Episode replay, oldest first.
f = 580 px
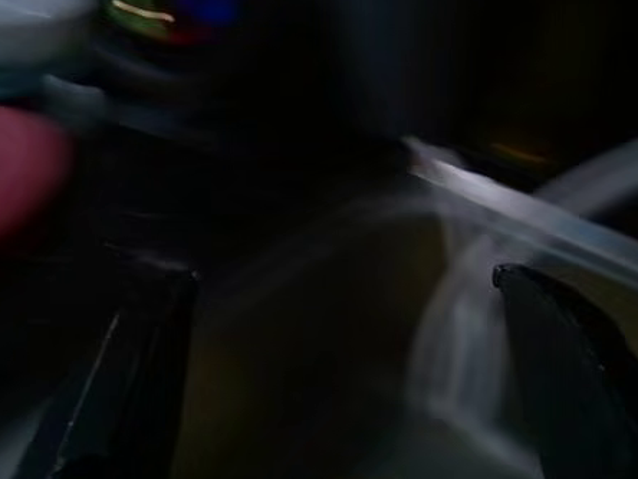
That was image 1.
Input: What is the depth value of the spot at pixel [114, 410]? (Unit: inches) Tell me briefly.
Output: The camera is 2.7in from the spot at pixel [114, 410].
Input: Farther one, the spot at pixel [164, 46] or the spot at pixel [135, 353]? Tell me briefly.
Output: The spot at pixel [164, 46] is further.
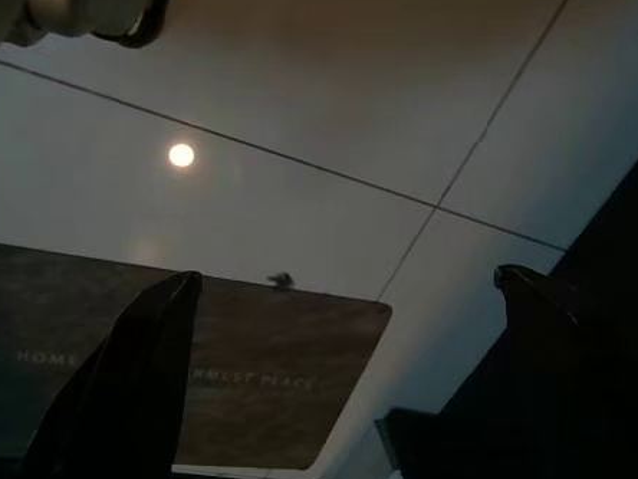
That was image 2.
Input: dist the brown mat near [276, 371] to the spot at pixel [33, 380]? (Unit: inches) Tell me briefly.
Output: Looks like 13.4in.
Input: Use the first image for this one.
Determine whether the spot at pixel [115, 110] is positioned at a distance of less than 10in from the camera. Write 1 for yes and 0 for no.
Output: 0
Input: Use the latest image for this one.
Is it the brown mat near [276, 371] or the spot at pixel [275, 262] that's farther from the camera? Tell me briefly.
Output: I'd go with the brown mat near [276, 371].
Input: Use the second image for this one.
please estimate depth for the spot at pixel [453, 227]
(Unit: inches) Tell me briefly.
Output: Around 31.4in.
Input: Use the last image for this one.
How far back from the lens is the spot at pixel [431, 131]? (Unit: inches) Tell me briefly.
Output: Roughly 27.5in.
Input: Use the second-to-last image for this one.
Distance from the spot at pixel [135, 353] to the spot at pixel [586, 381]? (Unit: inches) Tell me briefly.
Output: Roughly 2.4in.
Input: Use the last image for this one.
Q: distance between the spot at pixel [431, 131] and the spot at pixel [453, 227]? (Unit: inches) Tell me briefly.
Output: 6.2in or so.
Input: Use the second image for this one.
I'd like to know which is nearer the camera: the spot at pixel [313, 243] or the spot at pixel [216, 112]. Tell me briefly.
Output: That would be the spot at pixel [216, 112].
